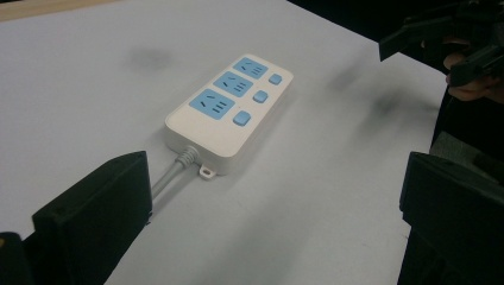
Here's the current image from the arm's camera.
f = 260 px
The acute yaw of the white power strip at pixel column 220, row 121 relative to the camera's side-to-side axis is 63°.
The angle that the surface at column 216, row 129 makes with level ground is 0°.
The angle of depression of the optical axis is 47°.
